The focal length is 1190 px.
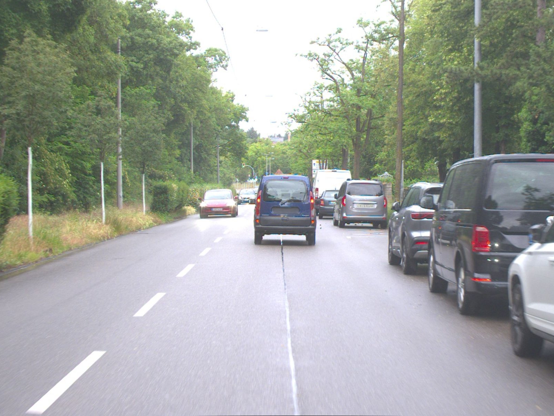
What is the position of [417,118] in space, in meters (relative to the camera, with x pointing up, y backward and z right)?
(4.78, -63.75, 7.56)

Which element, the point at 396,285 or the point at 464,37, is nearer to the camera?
the point at 396,285

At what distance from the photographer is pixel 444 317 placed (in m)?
14.1

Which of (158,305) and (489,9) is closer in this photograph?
(158,305)

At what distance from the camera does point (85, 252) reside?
27.2 m

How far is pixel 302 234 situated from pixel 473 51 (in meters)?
19.7

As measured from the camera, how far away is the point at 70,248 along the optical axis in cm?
2779

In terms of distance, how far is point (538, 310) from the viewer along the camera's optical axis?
10254 mm

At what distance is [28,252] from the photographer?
2413 cm

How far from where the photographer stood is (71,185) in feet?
191

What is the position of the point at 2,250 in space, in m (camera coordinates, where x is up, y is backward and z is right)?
(-0.81, -22.67, -5.22)

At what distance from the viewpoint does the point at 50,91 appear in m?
26.6

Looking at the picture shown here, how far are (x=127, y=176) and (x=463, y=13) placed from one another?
105 feet

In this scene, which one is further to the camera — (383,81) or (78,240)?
(383,81)

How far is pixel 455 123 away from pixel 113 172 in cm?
2735

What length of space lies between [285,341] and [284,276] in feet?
26.3

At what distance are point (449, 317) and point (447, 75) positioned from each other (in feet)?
128

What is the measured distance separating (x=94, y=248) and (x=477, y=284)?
16550mm

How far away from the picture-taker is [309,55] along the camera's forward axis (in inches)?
3074

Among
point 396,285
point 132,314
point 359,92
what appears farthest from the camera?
point 359,92

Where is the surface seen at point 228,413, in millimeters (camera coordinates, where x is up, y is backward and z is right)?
(-1388, -8078, -332)

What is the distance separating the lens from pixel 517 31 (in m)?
46.1

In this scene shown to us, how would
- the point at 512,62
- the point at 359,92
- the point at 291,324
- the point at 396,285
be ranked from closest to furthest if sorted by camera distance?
the point at 291,324
the point at 396,285
the point at 512,62
the point at 359,92
